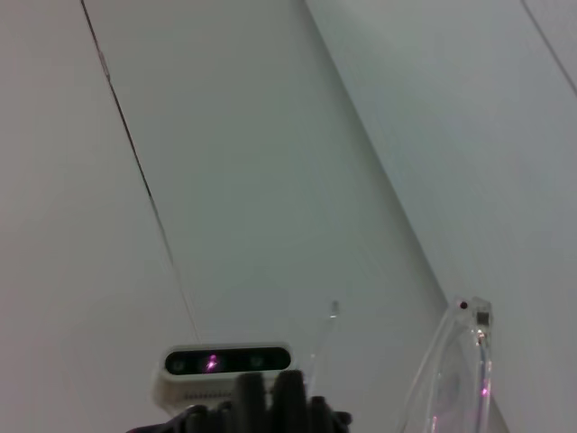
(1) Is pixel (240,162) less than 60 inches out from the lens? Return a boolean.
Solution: True
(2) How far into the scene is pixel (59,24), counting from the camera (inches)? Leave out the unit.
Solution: 35.0
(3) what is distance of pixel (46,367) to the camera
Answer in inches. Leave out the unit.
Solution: 28.7
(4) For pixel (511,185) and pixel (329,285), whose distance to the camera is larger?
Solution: pixel (329,285)
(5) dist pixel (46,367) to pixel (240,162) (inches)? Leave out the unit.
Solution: 15.4
